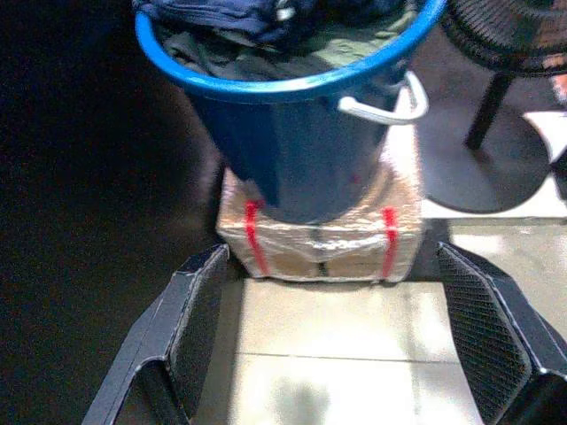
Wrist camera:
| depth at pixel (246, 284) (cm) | 80.8 |
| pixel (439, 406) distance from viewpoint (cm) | 67.2 |
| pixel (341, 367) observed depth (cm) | 71.7 |
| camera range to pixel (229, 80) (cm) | 31.5 |
